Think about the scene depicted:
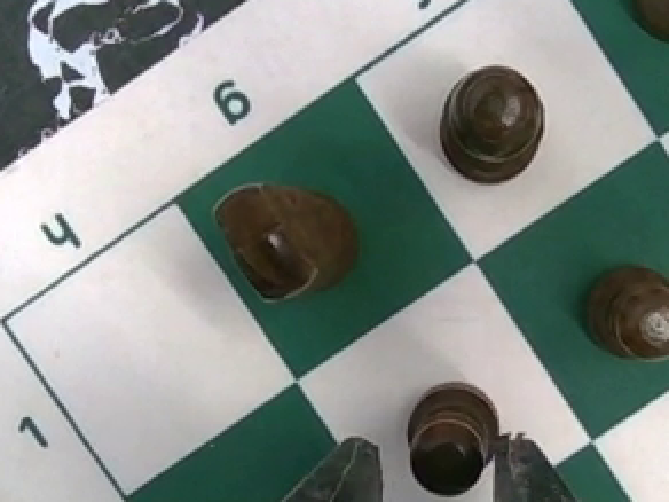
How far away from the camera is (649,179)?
0.163 meters

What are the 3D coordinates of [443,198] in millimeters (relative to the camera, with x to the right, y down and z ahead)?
(19, -9, 169)

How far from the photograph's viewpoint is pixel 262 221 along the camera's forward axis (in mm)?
137

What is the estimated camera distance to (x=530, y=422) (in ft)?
0.547

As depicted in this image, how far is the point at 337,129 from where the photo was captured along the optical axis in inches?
6.76

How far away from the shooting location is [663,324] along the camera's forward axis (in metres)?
0.139

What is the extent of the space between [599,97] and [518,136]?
41 millimetres

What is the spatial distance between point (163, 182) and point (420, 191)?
0.143 ft

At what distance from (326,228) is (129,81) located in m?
0.049

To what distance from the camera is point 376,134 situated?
171 millimetres

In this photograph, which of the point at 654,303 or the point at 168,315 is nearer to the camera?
the point at 654,303

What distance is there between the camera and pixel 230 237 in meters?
0.138

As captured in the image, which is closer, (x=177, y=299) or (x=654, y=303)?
(x=654, y=303)

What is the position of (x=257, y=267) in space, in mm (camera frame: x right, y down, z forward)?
(-10, 2, 137)

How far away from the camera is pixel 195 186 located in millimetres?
176

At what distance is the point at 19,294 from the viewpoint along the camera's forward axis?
181mm

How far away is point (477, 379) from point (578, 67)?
55mm

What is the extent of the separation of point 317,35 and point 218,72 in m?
0.018

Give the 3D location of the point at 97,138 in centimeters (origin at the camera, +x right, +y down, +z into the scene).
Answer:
(-3.9, -1.9, 17.8)

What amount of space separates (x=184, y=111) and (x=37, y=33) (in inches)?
1.12

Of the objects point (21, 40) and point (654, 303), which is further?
point (21, 40)
